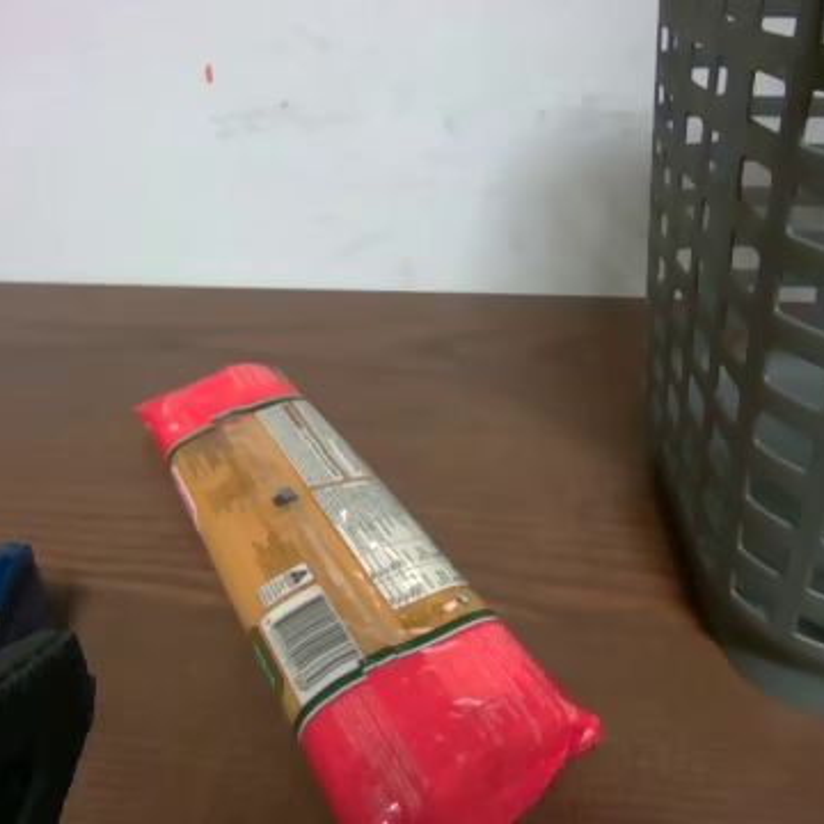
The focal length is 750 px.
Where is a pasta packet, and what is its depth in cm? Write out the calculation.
Location: (355, 598)
Edge pixels: (266, 669), (420, 529)
Apparent size = √((420 − 266)² + (669 − 529)²) = 208 px
True size ≈ 8.4 cm
Distance = focal length × true size ÷ apparent size = 750 × 8.4 ÷ 208 = 30.3 cm
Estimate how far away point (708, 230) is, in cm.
25.5
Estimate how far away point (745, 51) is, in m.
0.206
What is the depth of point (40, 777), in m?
0.085
